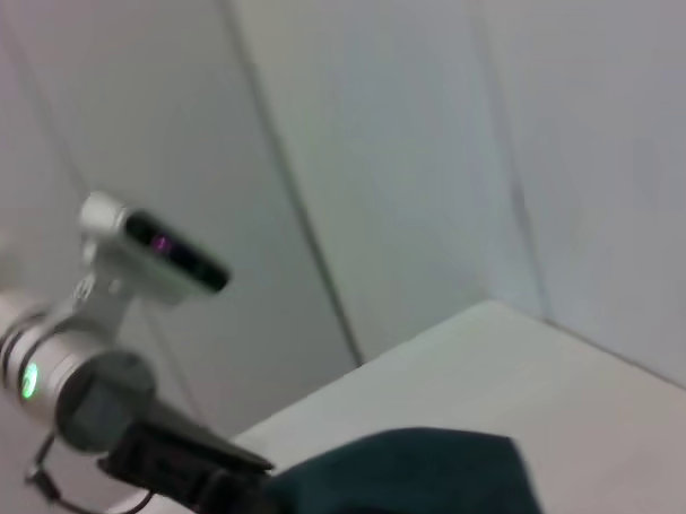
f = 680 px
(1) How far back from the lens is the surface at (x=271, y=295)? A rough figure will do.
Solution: I'd estimate 1386 millimeters.
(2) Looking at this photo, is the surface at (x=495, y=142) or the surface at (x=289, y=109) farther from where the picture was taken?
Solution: Probably the surface at (x=289, y=109).
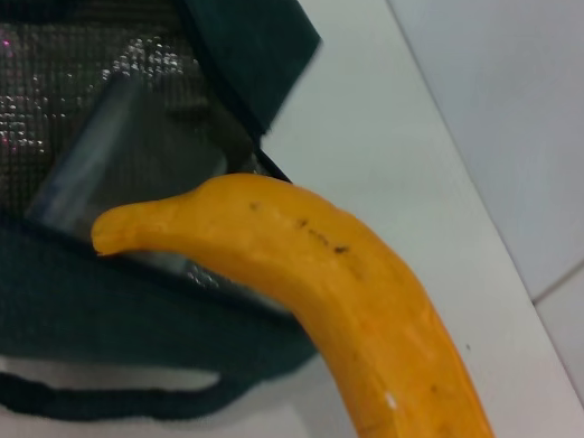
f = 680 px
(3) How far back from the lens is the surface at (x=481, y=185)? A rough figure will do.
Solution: I'd estimate 500 millimeters.
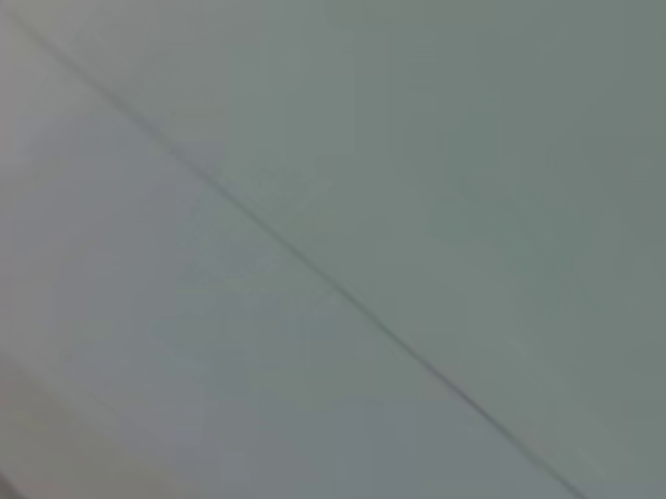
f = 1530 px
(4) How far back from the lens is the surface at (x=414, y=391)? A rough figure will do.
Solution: I'd estimate 740 millimeters.
